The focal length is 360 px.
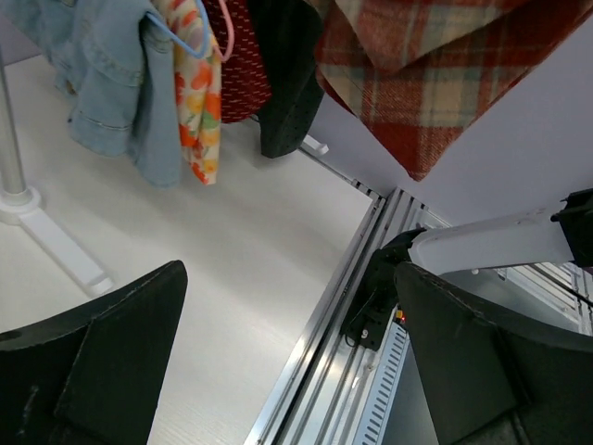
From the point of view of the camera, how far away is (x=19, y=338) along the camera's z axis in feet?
0.24

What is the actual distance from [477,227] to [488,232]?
2.1 centimetres

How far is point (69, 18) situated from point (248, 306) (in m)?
0.43

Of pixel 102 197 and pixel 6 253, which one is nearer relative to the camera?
pixel 6 253

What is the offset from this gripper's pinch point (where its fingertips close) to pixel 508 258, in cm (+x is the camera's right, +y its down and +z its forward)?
(24.9, 1.9, 27.1)

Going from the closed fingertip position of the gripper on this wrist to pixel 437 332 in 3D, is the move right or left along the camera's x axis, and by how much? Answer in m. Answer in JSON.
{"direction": "right", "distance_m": 0.045}

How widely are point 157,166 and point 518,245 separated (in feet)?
1.44

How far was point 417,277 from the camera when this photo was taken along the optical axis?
0.13 meters

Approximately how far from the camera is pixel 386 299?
0.58 meters

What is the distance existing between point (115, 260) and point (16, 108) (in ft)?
1.12

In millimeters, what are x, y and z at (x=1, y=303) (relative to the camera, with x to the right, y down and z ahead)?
(-362, 95, 436)

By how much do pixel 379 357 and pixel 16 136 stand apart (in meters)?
0.59

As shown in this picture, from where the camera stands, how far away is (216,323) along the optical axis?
1.700 feet

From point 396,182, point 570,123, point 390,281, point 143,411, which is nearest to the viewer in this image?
point 143,411

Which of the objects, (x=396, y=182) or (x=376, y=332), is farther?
(x=396, y=182)

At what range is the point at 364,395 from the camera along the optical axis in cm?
53.6

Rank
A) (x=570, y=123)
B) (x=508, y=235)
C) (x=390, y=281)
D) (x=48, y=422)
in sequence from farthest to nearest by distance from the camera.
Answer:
1. (x=570, y=123)
2. (x=390, y=281)
3. (x=508, y=235)
4. (x=48, y=422)

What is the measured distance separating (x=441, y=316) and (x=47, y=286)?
0.52 metres

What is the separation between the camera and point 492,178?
0.74m

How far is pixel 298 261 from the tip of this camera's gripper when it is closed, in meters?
0.48

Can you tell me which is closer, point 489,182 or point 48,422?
point 48,422

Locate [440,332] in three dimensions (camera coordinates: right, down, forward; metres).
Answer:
(0.043, 0.032, 0.108)

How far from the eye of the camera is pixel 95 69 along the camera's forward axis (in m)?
0.36

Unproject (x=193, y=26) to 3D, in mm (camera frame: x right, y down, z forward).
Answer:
(-108, -206, 370)

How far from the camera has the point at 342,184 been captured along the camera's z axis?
793 mm

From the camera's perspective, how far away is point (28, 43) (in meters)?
0.67

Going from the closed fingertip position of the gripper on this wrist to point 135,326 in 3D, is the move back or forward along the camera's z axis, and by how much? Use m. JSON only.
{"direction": "back", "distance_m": 0.046}
